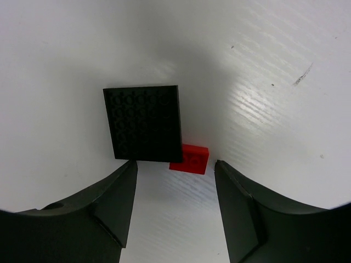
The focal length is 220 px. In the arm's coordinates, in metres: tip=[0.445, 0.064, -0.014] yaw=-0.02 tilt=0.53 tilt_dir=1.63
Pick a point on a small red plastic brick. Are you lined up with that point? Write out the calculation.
Small red plastic brick: at (189, 159)
Going straight down, the gripper lands at: (175, 165)
Gap right in the picture: about 0.009 m
Gap up in the picture: about 0.007 m
Picture right, in the arm's axes = (cos(yaw), sin(yaw)) = (cos(-0.02), sin(-0.02)) = (1.000, -0.020)
Picture up, in the arm's axes = (-sin(yaw), cos(yaw)) = (0.020, 1.000)
Move = gap right * picture right + gap up * picture up = 0.009 * (1.000, -0.020) + 0.007 * (0.020, 1.000) = (0.009, 0.007) m
New position = tip + move = (0.445, 0.064) + (0.009, 0.007) = (0.454, 0.071) m
Length of the move = sqrt(0.009^2 + 0.007^2) = 0.011 m
Lined up (within 0.02 m)? 0.011 < 0.02, so yes
